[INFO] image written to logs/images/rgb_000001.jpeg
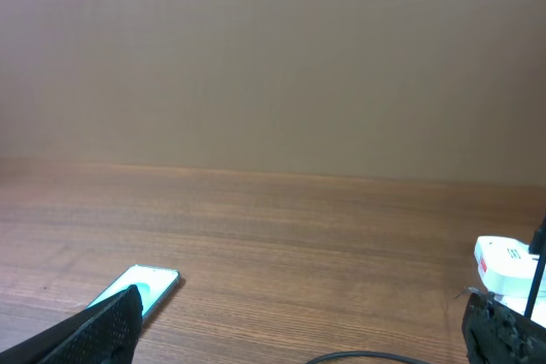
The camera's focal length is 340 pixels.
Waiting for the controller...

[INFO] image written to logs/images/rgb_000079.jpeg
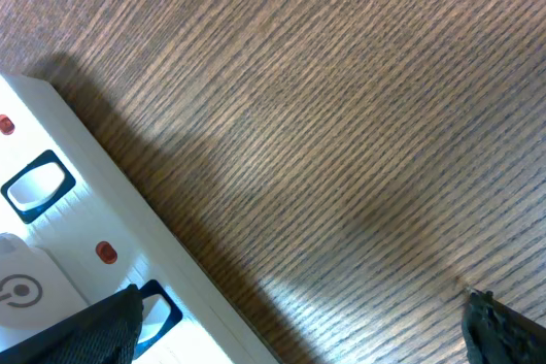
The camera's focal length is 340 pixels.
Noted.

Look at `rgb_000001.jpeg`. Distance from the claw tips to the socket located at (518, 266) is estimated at 30.0 centimeters.
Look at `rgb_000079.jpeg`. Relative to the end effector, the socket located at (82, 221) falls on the left.
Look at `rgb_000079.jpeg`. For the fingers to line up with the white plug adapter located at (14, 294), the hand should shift 6.9 centimeters left.
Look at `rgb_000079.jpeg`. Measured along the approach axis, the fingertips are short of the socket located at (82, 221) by 1.7 centimeters.
